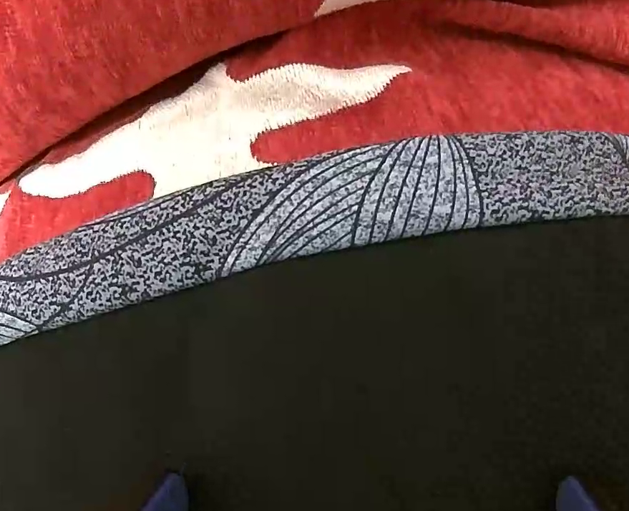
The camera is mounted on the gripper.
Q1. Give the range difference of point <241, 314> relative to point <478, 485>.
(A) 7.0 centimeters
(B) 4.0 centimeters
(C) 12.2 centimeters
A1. B

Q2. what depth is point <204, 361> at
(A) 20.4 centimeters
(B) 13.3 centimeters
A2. B

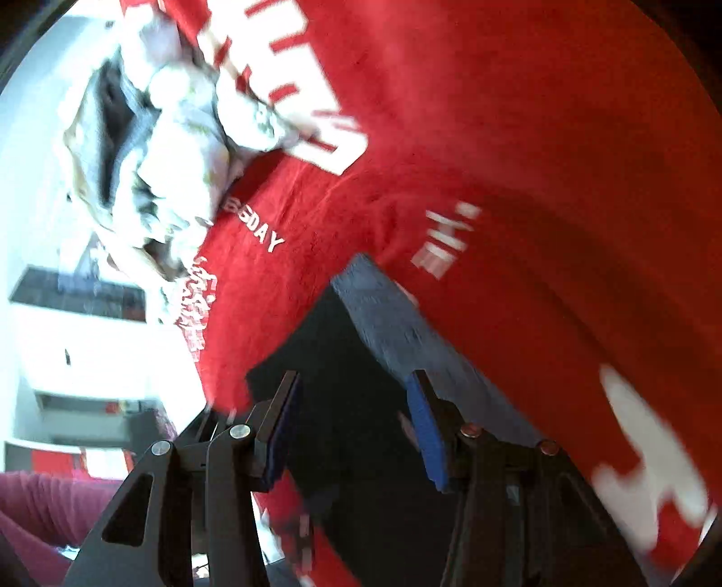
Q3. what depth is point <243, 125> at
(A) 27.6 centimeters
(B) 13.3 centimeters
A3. A

